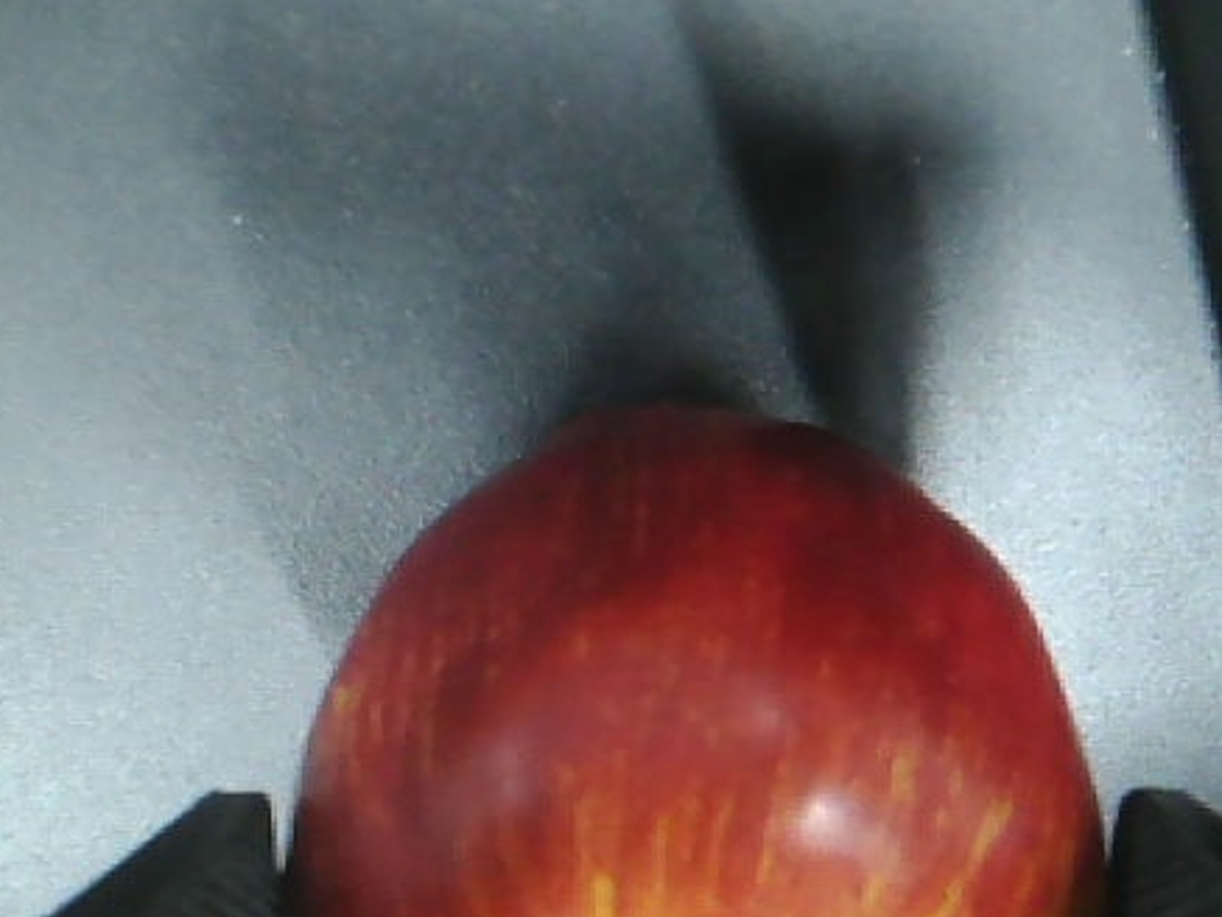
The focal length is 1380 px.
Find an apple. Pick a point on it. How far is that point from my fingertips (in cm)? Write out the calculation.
Where the fingertips would meet: pixel (695, 901), depth ≈ 12.0 cm
Apple: pixel (692, 873), depth ≈ 9.2 cm
Ahead = object depth - fingertip depth = 9.2 - 12.0 = -2.8 cm
Right of the fingertips ≈ 0.0 cm
Down from the fingertips ≈ -0.9 cm
Straight-line distance = √(ahead² + right² + down²) = √((-2.8)² + 0.0² + (-0.9)²) = 2.9 cm
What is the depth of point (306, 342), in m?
0.156
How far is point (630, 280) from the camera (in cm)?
15.1
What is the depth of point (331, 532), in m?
0.166
